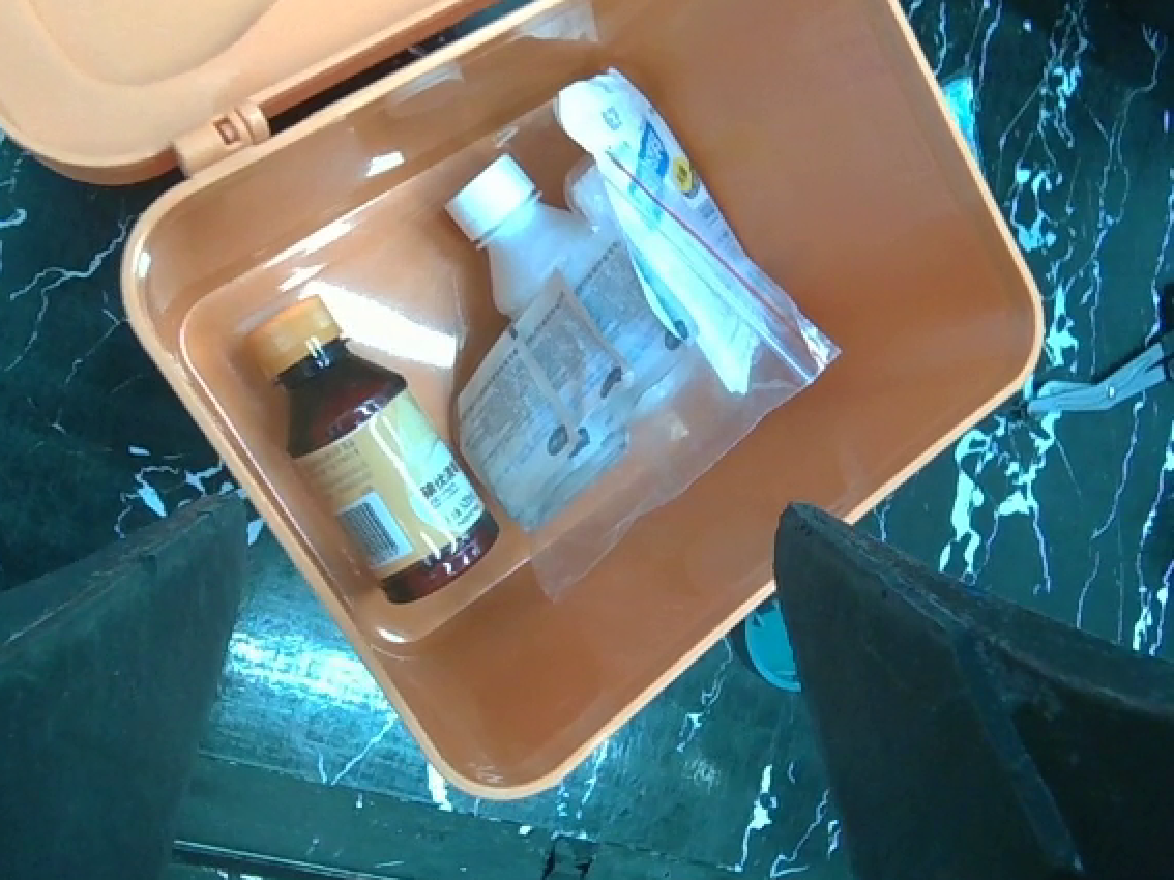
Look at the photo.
Input: Sanity check: how long is the brown bottle really?
Output: 3.9 in
Input: At what distance from the camera does the brown bottle appear?
Output: 10.8 in
Input: Estimate the brown bottle's real width, not how big it looks in the image.
Output: 1.6 in
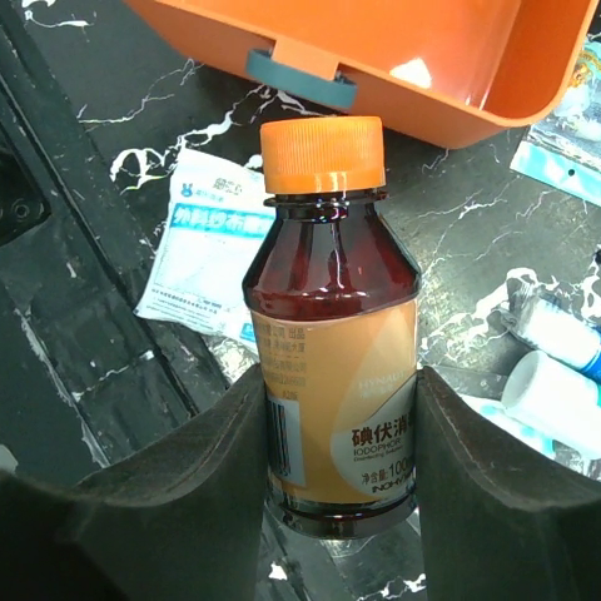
Input: At what distance from the camera does the brown bottle appear?
Output: 4.6 in
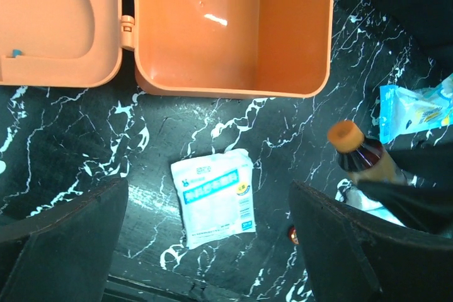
Input: At what distance from the camera does the blue packet appear?
Output: 15.6 in
